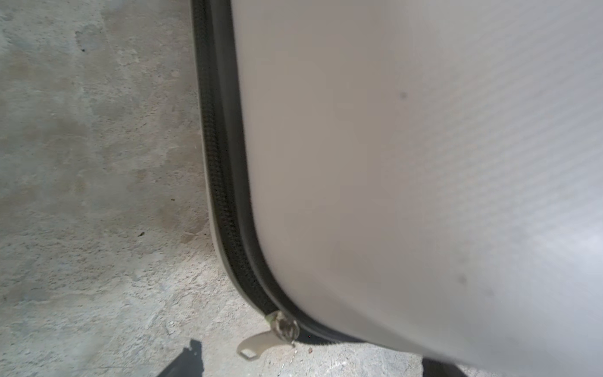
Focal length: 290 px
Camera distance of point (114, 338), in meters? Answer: 0.174
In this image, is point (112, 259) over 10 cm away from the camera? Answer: yes
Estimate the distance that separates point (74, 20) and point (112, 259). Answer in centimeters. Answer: 15.0
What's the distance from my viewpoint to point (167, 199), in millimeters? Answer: 202
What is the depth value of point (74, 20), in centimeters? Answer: 20.2
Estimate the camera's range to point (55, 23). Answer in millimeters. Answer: 197
